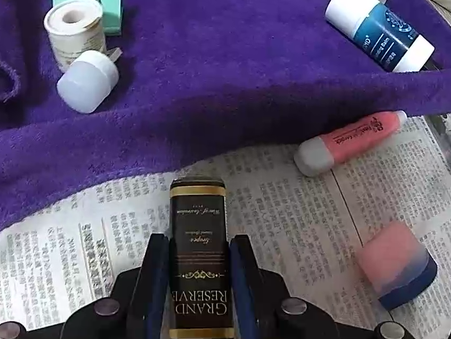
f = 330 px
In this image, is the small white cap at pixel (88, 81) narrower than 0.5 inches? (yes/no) no
